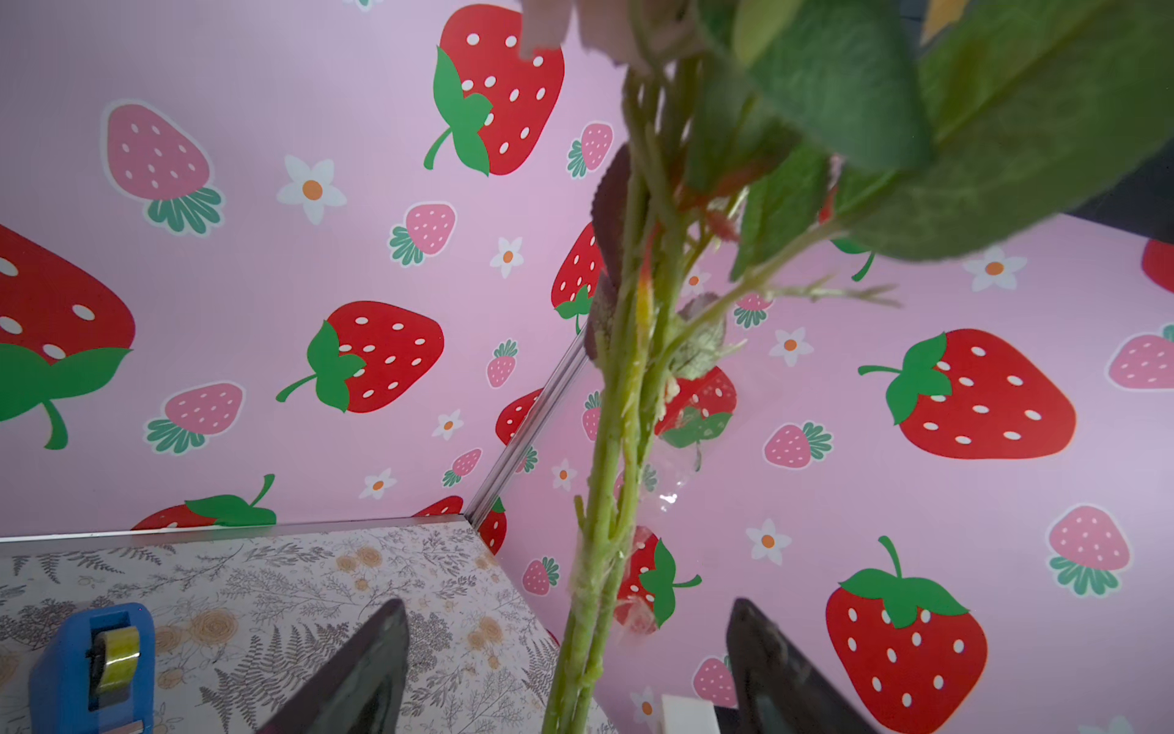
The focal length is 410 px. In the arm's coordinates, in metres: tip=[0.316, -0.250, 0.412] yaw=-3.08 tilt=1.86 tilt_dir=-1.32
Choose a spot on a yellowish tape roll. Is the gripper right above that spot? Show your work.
Yellowish tape roll: pixel (116, 643)
Spot straight below the gripper: below the picture
Error right in the picture ~ -0.210 m
Error up in the picture ~ 0.206 m
Picture right, in the arm's axes = (cos(yaw), sin(yaw)) = (cos(-3.08), sin(-3.08)) = (-0.998, -0.062)
Picture up, in the arm's axes = (-sin(yaw), cos(yaw)) = (0.062, -0.998)
Move = error right * picture right + error up * picture up = -0.210 * (-0.998, -0.062) + 0.206 * (0.062, -0.998) = (0.222, -0.193) m
Goal = tip + move = (0.316, -0.250) + (0.222, -0.193) = (0.538, -0.443) m
Distance to move = sqrt(0.222**2 + (-0.193)**2) = 0.294 m
Lined up (within 0.02 m)? 0.294 >= 0.02, so no
